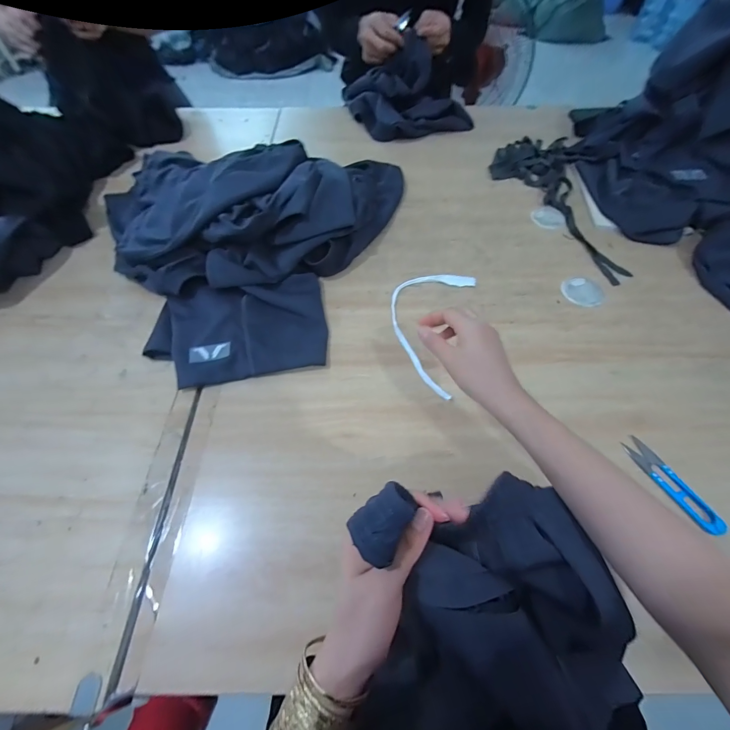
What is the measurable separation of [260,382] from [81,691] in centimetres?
33.9

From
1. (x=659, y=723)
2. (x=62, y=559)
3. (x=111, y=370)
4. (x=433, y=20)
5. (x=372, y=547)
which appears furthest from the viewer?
(x=433, y=20)

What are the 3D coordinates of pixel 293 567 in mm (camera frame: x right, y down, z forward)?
(-76, 217, 360)

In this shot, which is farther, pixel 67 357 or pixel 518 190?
pixel 518 190

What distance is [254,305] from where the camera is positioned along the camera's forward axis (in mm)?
534

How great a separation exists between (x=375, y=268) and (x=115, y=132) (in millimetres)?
688

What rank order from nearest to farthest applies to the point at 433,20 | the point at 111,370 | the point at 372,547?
the point at 372,547, the point at 111,370, the point at 433,20

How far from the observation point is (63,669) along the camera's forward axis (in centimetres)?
32.0

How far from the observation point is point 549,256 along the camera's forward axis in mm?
606

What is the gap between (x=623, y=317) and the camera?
54.3 centimetres

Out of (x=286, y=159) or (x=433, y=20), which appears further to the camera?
(x=433, y=20)

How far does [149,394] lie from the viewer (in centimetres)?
46.9

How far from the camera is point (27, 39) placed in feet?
2.365

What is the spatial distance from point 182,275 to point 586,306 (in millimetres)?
651

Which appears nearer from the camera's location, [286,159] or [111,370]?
[111,370]

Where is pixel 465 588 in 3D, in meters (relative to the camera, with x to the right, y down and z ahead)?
(0.073, 0.163, 0.246)

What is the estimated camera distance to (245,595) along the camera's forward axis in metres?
0.350

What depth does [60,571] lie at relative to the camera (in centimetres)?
36.5

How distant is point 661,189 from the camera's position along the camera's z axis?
2.066ft

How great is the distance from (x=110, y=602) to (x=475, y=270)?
2.178 feet

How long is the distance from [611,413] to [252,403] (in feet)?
1.588

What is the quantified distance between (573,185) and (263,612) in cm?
91.3

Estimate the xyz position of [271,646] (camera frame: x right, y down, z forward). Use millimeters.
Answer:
(-90, 270, 323)
